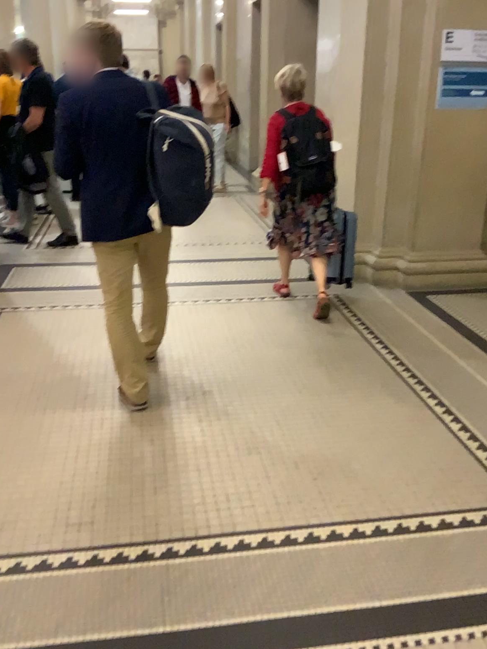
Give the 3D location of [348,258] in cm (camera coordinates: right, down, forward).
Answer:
(75, -46, 472)

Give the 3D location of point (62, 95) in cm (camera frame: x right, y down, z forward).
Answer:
(-77, -98, 285)

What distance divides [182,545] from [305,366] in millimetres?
1596

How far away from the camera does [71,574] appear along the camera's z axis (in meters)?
2.15

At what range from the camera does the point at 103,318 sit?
4036 millimetres

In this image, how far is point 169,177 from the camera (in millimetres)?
2841

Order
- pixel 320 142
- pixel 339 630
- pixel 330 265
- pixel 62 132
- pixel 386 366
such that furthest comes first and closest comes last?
pixel 330 265, pixel 320 142, pixel 386 366, pixel 62 132, pixel 339 630

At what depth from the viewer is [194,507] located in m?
2.48

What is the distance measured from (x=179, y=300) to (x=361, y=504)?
2.57m

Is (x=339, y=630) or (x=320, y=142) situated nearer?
(x=339, y=630)

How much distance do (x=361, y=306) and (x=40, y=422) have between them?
246cm

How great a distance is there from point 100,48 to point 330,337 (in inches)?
83.0

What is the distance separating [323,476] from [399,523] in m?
0.38

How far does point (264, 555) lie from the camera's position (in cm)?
224

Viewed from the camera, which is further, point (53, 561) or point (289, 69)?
point (289, 69)

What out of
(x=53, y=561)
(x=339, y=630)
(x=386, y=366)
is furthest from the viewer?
(x=386, y=366)

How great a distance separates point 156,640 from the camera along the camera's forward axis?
6.20ft

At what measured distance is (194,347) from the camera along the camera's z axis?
154 inches

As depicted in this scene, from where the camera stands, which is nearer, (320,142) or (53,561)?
(53,561)

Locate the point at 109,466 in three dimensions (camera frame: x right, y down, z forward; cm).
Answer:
(-54, 57, 272)

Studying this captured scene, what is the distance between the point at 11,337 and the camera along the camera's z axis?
159 inches

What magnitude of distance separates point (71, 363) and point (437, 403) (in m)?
1.94

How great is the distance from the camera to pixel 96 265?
3070 millimetres
